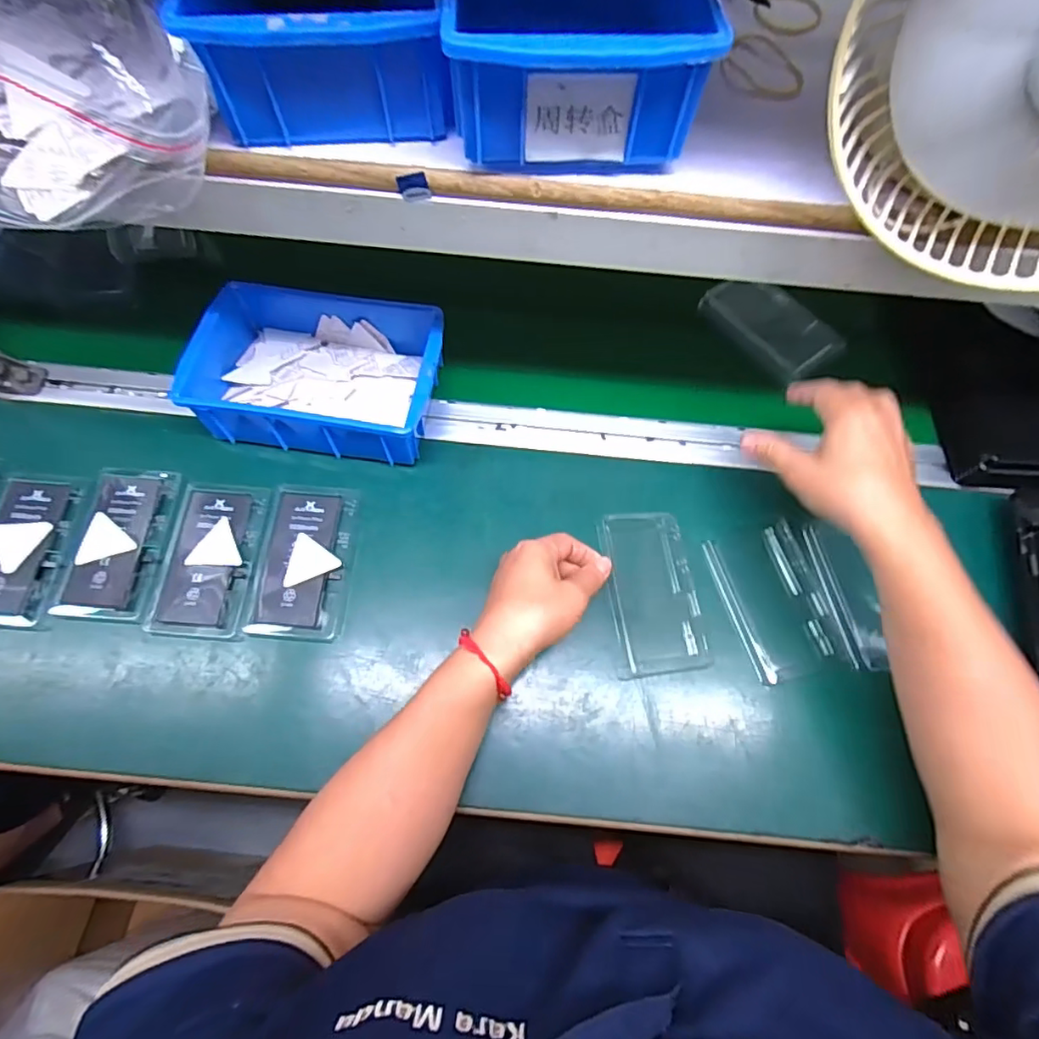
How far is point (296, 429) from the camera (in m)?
0.46
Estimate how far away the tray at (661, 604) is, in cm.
45.7
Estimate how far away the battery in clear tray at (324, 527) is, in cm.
46.0
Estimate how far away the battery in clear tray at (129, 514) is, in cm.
45.9
